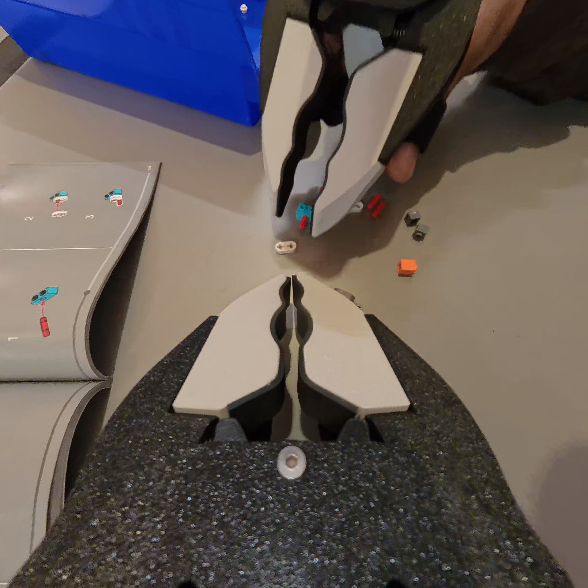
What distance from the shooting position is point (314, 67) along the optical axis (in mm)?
121

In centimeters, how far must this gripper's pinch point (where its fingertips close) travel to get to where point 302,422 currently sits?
8.5

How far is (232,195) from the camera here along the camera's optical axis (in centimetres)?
20.2

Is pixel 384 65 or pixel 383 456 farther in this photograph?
pixel 384 65

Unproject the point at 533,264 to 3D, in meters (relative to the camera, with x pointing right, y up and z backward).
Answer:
(0.172, 0.021, -0.177)

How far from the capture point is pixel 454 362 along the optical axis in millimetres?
155

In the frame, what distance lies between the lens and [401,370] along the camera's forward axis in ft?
0.243

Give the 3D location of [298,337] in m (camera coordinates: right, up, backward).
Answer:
(0.003, -0.028, -0.160)

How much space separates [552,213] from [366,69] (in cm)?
18.9

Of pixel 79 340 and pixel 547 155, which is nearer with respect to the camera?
pixel 79 340

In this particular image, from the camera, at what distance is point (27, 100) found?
0.241 m

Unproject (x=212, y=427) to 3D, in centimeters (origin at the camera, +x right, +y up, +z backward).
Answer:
(-2.0, -3.3, -6.0)

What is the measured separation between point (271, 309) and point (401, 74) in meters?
0.116

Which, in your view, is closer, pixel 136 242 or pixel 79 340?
pixel 79 340

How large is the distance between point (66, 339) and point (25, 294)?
0.136 feet

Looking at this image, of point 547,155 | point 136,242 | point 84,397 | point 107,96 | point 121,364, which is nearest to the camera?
point 84,397

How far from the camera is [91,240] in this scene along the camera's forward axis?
0.169 meters

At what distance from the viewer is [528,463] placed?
5.37 inches

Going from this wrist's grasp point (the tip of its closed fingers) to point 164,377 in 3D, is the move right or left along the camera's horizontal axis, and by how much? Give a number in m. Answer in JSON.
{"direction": "left", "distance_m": 0.037}

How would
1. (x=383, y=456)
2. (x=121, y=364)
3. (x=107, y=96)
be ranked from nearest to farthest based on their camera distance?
(x=383, y=456), (x=121, y=364), (x=107, y=96)

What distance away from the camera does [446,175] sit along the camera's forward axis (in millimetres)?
205

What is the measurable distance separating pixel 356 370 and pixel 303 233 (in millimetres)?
134

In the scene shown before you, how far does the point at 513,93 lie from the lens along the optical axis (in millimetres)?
233

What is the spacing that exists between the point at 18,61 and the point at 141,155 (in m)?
0.207

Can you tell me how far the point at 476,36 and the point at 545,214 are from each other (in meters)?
0.142

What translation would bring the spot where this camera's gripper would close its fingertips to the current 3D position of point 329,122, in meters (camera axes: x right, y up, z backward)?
(0.024, 0.101, -0.014)

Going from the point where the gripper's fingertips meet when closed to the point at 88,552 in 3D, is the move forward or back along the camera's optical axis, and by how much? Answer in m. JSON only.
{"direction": "back", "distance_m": 0.105}
